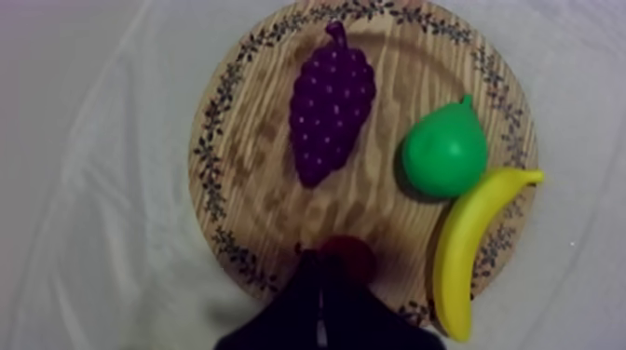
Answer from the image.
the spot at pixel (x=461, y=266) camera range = 26.5 cm
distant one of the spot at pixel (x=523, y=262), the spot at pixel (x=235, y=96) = the spot at pixel (x=235, y=96)
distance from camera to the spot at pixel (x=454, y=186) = 26.3 cm
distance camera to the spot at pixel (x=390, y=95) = 32.4 cm
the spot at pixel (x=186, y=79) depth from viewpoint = 38.1 cm
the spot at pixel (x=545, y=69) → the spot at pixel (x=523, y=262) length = 19.0 cm
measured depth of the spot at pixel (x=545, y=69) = 29.2 cm
